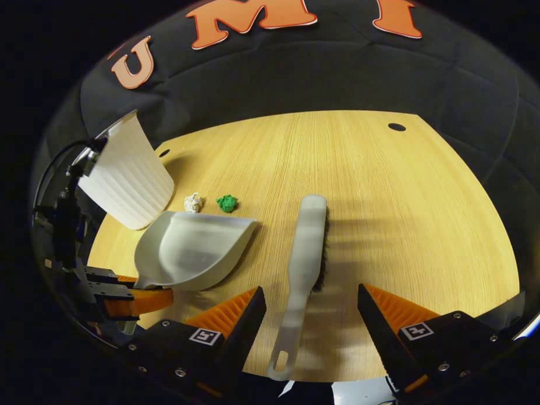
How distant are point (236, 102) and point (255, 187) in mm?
380

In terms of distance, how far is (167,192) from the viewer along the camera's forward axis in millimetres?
371

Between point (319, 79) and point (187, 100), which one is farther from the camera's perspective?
point (187, 100)

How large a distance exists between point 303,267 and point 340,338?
0.11 meters

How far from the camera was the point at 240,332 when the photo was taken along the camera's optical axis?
0.08 m

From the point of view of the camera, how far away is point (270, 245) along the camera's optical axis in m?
0.25

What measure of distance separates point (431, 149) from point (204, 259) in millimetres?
525

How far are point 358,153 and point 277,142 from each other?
0.18m

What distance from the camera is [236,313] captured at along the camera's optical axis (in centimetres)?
10.1

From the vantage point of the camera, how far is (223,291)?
0.22 meters

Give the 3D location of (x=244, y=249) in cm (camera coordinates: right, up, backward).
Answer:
(-3.7, -7.4, -25.2)

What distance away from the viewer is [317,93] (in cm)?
44.4

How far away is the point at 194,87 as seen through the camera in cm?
45.2

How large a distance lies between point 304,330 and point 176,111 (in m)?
0.75

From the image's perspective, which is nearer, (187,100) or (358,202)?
(358,202)

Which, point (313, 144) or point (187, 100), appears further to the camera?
point (187, 100)

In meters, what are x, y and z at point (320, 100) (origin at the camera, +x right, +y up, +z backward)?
(0.133, 0.346, -0.461)

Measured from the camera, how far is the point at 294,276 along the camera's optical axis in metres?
0.17

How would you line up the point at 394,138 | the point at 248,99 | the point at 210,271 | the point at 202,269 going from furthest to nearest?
the point at 248,99
the point at 394,138
the point at 202,269
the point at 210,271

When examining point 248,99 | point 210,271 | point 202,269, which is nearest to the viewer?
point 210,271

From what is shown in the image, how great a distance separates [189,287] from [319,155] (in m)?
0.33

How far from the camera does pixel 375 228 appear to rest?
22.1 centimetres

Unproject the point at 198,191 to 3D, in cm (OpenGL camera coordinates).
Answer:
(-14.6, 2.7, -36.0)
